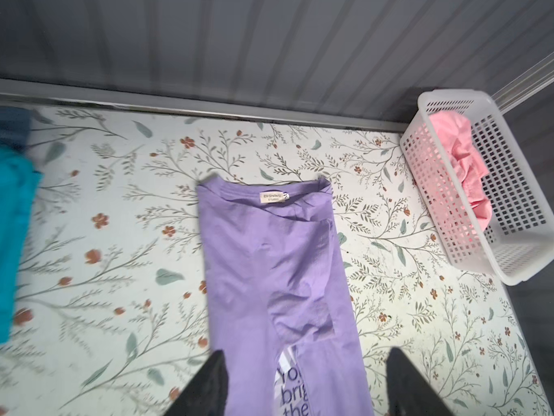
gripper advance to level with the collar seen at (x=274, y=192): 34 cm.
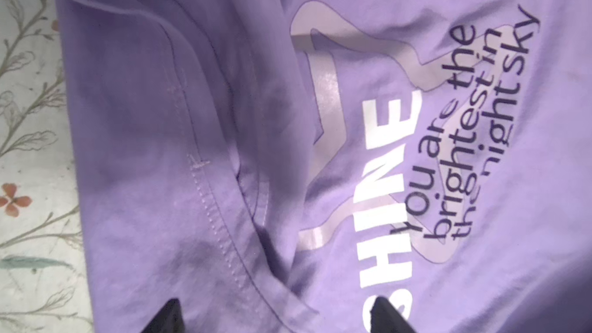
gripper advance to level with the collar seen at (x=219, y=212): 6 cm.
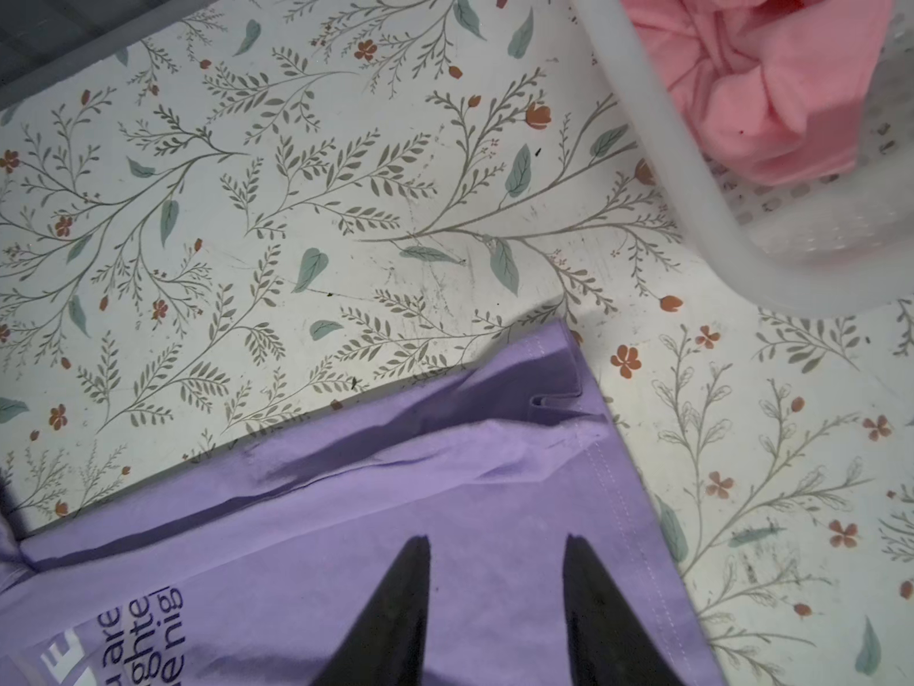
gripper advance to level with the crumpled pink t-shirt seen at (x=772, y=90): 15 cm.
